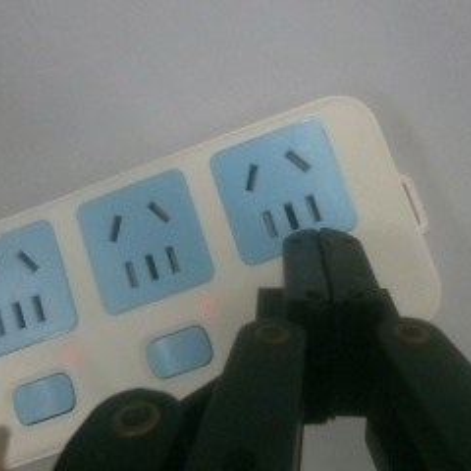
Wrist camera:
open gripper how much for the end socket at (281, 201)? Round it. Write numbers in words. -> Three centimetres
Estimate how far from the lens the end socket at (281, 201) is. Round it. Write numbers in words. -> Twelve centimetres
What depth does the camera see the power strip at (159, 285) at? Round it. Write numbers in words. -> Twelve centimetres
